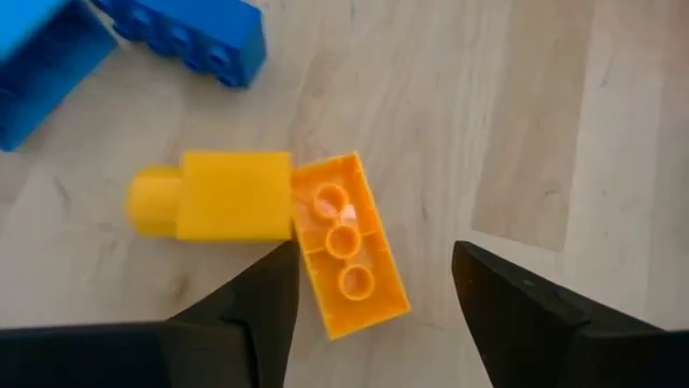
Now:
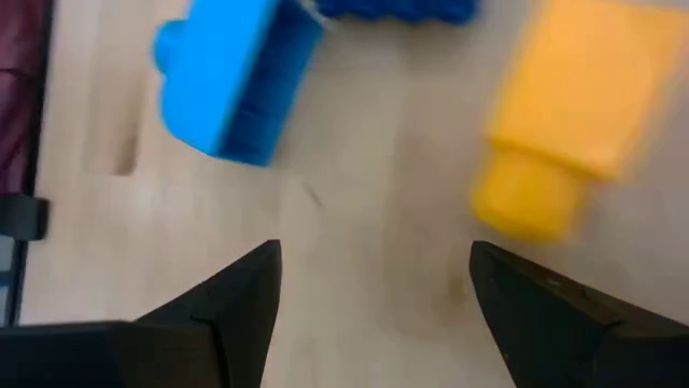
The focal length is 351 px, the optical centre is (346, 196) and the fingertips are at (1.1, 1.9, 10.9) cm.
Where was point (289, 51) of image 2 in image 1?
[73, 49]
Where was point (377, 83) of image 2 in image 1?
[155, 108]
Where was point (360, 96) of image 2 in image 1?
[136, 113]
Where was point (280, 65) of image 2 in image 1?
[60, 57]
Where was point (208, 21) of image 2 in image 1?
out of view
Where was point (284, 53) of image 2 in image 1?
[67, 49]
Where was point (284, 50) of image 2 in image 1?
[68, 46]
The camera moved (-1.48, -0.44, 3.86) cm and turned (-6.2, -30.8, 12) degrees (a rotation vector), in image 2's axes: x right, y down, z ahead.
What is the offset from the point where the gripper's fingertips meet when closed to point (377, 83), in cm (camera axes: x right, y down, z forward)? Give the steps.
In image 1: (155, 108)
Lens distortion: small
With the camera's turn undone = (155, 108) rotated by (6.2, 30.8, -12) degrees = (341, 100)
Disparity in x = 341 - 377 = -36 px
Pixels from centre = 341 - 346 = -5 px
Depth = (focal length * move right - pixels from centre * move ahead) / disparity = (351 * (-1.48) - (-5) * 3.86) / (-36) = (-519.48 - (-19.3)) / (-36) = -500.18 / (-36) = 13.9 cm
Right of the camera = (x - centre x) * depth / focal length = (377 - 346) * 13.9 / 351 = 1.2 cm
Down from the camera = (y - centre y) * depth / focal length = (83 - 196) * 13.9 / 351 = -4.5 cm
Offset = (right, down, depth) - fingertips = (1.2, -4.5, 13.9) - (1.1, 1.9, 10.9) = (0.1, -6.4, 3.0) cm
Is that point where the fingertips would close? no
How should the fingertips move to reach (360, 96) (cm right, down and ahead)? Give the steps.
In image 1: (136, 113)
Lens distortion: small
With the camera's turn undone = (136, 113) rotated by (6.2, 30.8, -12) degrees = (328, 109)
Disparity in x = 328 - 360 = -32 px
Pixels from centre = 328 - 346 = -18 px
Depth = (focal length * move right - pixels from centre * move ahead) / disparity = (351 * (-1.48) - (-18) * 3.86) / (-32) = (-519.48 - (-69.48)) / (-32) = -450 / (-32) = 14.1 cm
Right of the camera = (x - centre x) * depth / focal length = (360 - 346) * 14.1 / 351 = 0.6 cm
Down from the camera = (y - centre y) * depth / focal length = (96 - 196) * 14.1 / 351 = -4.0 cm
Offset = (right, down, depth) - fingertips = (0.6, -4.0, 14.1) - (1.1, 1.9, 10.9) = (-0.5, -5.9, 3.2) cm
Is that point where the fingertips would close? no
